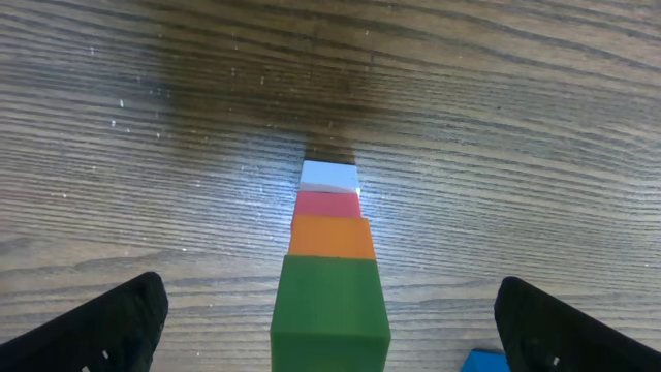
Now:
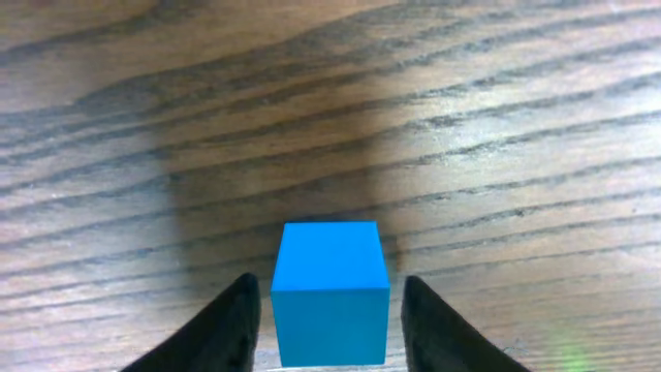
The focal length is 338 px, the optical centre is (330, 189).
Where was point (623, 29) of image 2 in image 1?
[616, 313]
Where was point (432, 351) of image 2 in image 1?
on the gripper
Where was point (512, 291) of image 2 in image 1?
out of view
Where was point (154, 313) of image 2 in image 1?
out of view
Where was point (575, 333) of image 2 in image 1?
out of view
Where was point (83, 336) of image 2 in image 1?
out of view
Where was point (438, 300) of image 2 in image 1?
on the gripper
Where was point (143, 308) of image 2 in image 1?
out of view
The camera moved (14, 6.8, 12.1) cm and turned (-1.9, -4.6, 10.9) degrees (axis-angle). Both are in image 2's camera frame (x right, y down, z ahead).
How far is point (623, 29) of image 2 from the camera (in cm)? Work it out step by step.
In image 1: (616, 313)
Lens distortion: small
With the camera's turn undone = (616, 313) rotated by (1.9, 4.6, -10.9) degrees = (682, 247)
Parallax in y = 247 - 29 = 218 px
Pixels from centre = 247 - 189 = 58 px
Depth = (focal length × move down - pixels from centre × move ahead) / parallax = (338 × 6.8 - 58 × 12.1) / 218 = (2298.4 - 701.8) / 218 = 1596.6 / 218 = 7.3 cm
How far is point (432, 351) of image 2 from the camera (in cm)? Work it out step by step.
In image 1: it moves with the camera, so can't triangulate
Depth ≈ 7.0 cm
